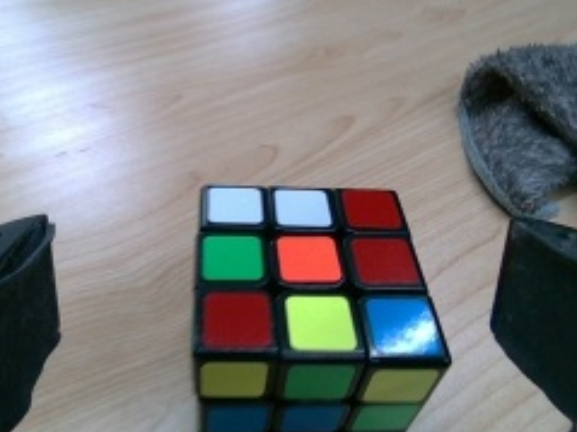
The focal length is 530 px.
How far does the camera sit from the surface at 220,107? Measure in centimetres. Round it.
About 28 centimetres.

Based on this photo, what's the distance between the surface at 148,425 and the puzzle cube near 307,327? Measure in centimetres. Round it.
About 7 centimetres.

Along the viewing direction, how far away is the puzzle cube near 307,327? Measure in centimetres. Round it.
About 12 centimetres.

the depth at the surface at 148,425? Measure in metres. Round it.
About 0.15 metres.

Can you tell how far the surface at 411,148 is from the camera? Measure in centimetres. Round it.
About 27 centimetres.

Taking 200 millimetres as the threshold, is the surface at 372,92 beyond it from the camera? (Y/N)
Y.

